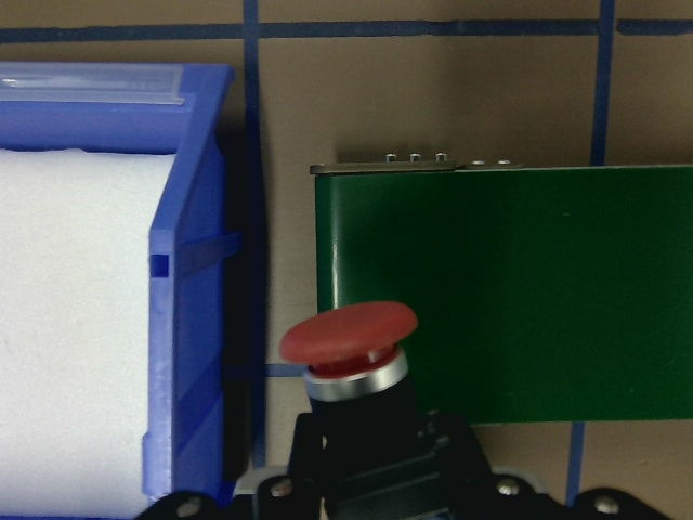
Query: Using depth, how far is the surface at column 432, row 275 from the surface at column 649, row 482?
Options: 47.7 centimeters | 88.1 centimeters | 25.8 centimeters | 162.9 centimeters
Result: 25.8 centimeters
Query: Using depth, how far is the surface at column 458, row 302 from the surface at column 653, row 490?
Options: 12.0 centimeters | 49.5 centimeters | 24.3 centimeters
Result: 24.3 centimeters
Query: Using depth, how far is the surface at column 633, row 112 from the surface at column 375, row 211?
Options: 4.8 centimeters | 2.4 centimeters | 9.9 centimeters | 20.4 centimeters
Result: 20.4 centimeters
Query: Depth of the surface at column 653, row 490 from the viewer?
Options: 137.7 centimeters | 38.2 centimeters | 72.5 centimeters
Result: 38.2 centimeters
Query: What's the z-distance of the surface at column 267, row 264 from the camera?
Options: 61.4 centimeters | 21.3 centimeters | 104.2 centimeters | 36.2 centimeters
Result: 36.2 centimeters
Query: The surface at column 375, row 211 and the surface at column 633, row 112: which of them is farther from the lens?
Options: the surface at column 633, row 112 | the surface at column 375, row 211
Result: the surface at column 633, row 112
